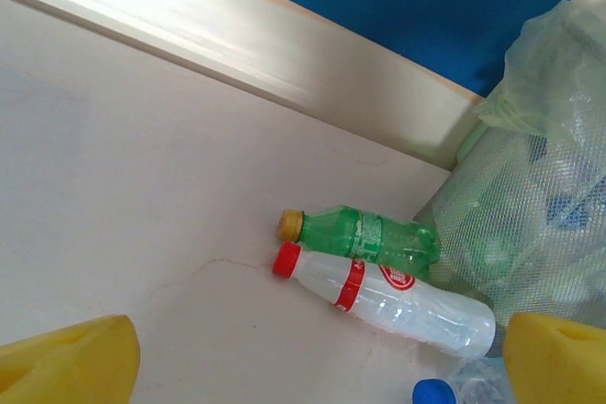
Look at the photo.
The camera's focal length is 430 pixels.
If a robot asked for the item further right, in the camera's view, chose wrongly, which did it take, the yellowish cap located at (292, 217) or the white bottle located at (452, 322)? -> the yellowish cap
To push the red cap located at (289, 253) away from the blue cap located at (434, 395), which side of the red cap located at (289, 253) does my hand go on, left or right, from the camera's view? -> right
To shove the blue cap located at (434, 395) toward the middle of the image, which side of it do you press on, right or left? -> right
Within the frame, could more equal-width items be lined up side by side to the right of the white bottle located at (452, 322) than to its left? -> no
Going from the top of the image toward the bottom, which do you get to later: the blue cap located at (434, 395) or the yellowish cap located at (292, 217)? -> the blue cap
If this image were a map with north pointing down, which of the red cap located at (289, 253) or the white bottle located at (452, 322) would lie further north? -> the white bottle
